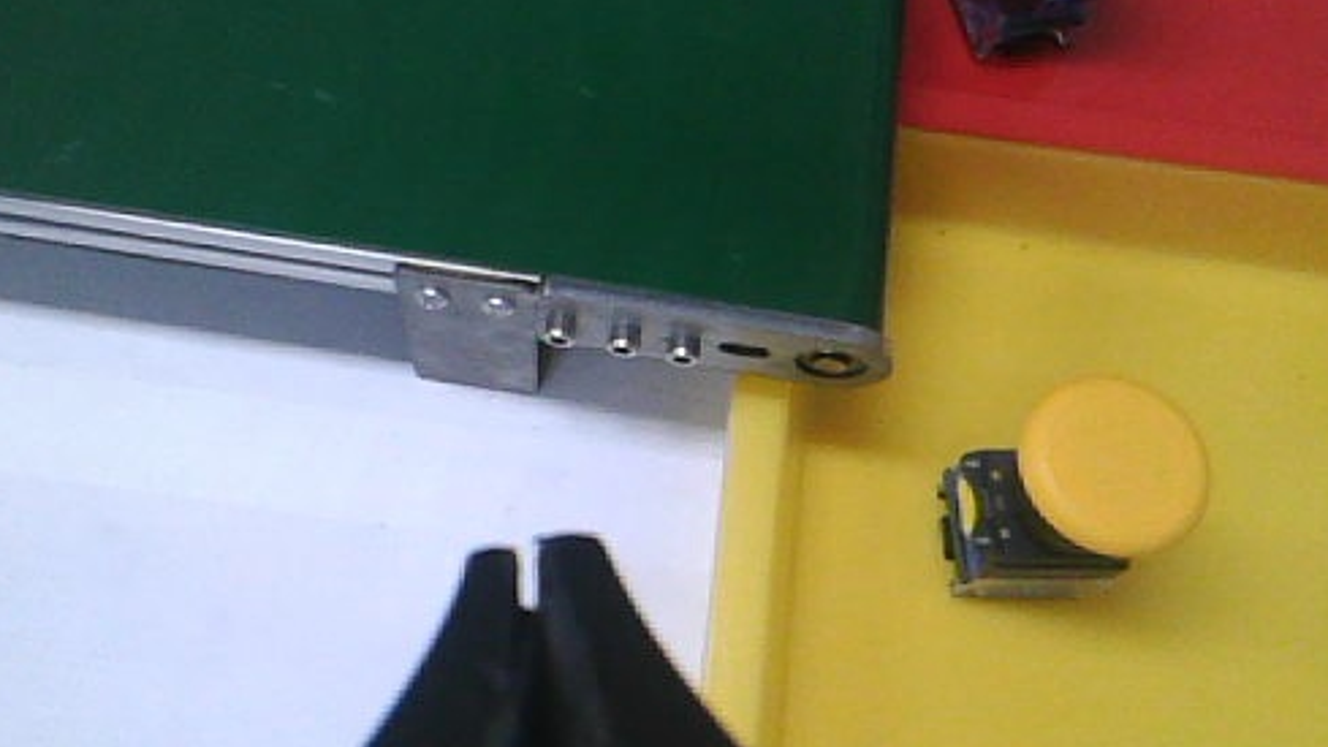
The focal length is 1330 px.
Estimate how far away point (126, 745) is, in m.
0.327
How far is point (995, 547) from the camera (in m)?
0.310
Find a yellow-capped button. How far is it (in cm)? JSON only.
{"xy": [1114, 465], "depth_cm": 27.5}
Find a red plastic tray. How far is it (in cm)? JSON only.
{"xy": [1242, 44], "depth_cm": 40.8}
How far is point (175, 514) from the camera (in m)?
0.350
